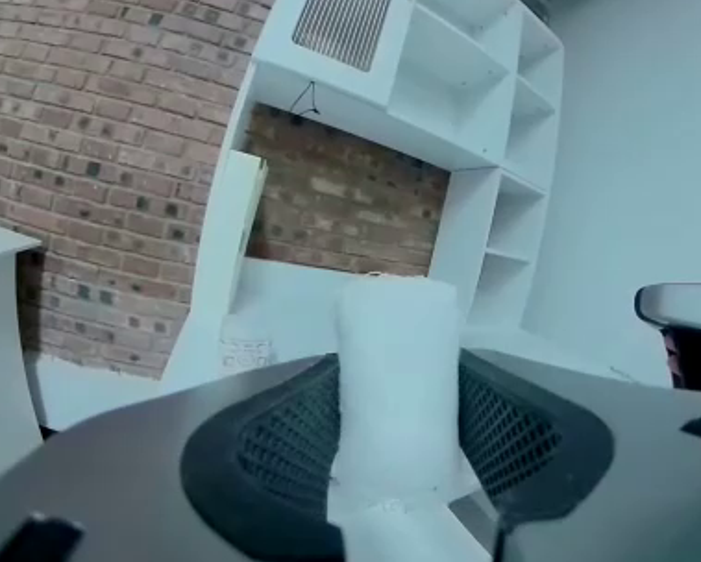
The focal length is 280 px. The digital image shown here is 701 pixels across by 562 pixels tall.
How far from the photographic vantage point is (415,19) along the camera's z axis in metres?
0.51

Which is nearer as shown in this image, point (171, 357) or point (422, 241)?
point (171, 357)

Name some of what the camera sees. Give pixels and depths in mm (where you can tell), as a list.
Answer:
- slatted grille (343, 17): 430 mm
- brick wall (52, 65)

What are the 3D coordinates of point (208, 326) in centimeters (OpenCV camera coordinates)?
(-26.0, 8.8, 50.2)

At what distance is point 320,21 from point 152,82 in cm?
51.3

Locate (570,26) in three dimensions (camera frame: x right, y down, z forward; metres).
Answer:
(1.151, -1.307, 0.810)

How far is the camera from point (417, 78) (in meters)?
0.74

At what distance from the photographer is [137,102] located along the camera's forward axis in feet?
1.90

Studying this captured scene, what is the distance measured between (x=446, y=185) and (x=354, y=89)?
24.42 inches

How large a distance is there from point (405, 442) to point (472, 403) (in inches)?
1.15

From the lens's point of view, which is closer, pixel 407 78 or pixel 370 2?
pixel 370 2

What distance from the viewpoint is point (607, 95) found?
2.412 ft

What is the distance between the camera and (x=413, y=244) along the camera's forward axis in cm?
100.5

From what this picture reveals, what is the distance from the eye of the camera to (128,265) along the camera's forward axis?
0.71 m

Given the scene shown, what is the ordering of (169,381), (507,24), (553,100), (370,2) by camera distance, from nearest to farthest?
(169,381) < (370,2) < (507,24) < (553,100)

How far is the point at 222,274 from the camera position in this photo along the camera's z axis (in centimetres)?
50.4

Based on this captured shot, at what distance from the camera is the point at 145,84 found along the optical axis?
0.57m

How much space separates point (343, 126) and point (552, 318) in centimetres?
112.4
